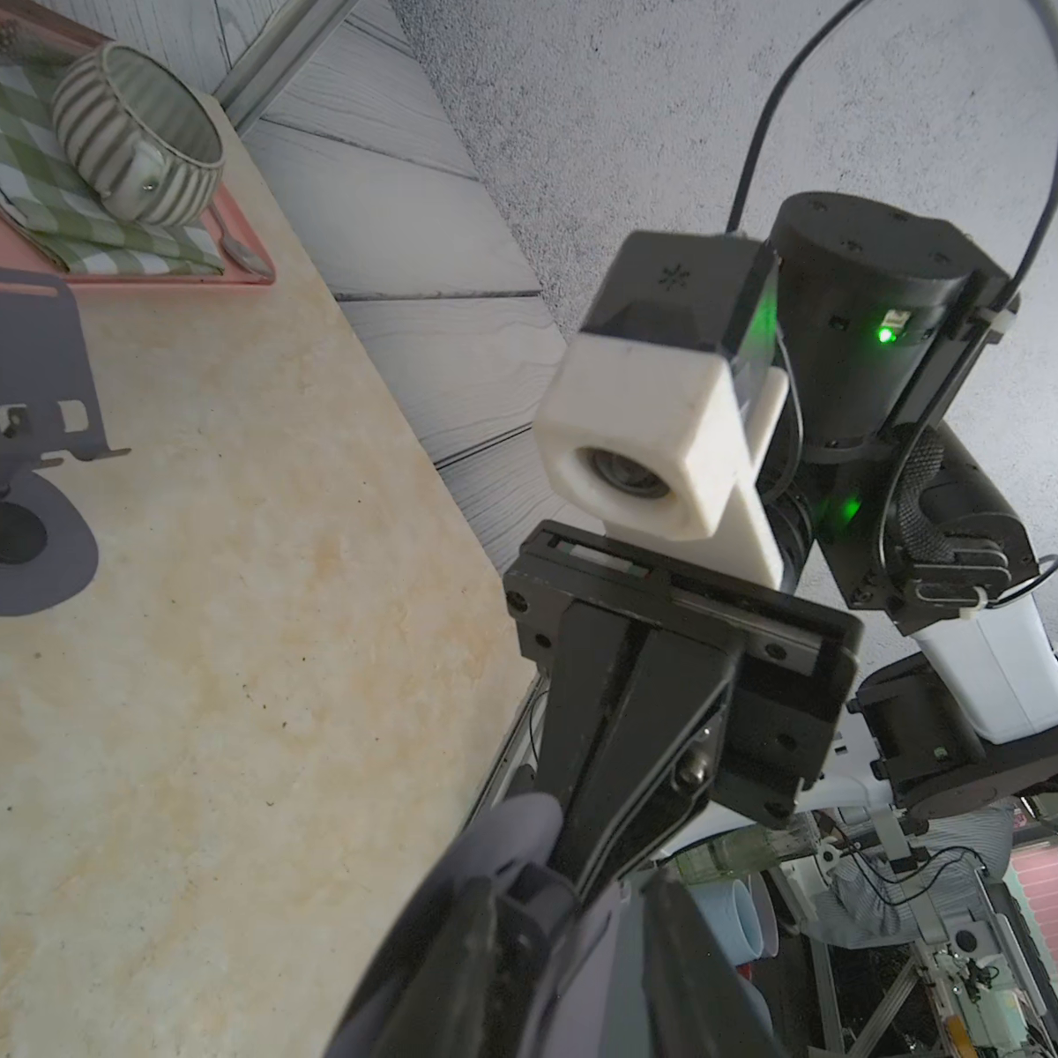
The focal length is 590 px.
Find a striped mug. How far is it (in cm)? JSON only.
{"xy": [136, 130], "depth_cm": 40.1}
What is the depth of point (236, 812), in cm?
36.8
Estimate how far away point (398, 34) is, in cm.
61.6
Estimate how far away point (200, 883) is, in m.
0.336
